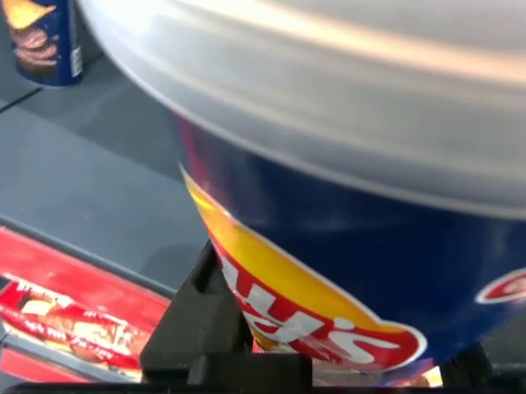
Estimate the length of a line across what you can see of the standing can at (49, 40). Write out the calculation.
Real size ≈ 6.1 cm
Edge pixels: (13, 46), (75, 36)
Size in the image = √((75 − 13)² + (46 − 36)²) = 63 px
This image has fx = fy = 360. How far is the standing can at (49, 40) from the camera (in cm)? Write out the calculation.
Depth = focal length × real size / size in the image = 360 × 6.1 / 63 = 34.9 cm
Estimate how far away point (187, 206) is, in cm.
36.7
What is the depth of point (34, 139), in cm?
34.3
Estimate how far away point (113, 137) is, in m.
0.382
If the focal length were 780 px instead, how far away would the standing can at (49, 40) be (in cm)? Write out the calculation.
Depth = focal length × real size / size in the image = 780 × 6.1 / 63 = 75.5 cm
